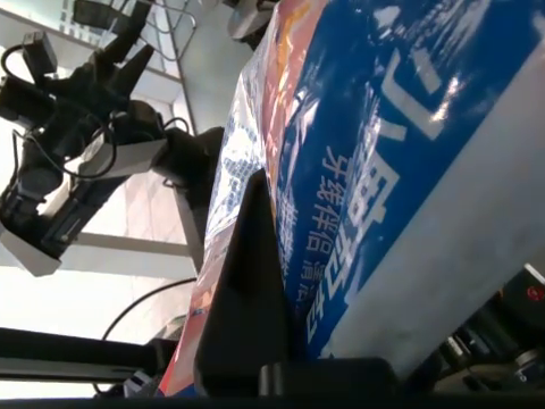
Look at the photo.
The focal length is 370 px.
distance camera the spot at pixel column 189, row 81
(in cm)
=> 295.4 cm
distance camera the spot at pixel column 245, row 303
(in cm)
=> 7.9 cm
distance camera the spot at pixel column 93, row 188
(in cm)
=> 51.8 cm
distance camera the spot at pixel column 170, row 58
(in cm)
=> 326.6 cm
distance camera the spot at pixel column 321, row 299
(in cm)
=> 6.9 cm
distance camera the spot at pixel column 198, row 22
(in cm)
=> 302.1 cm
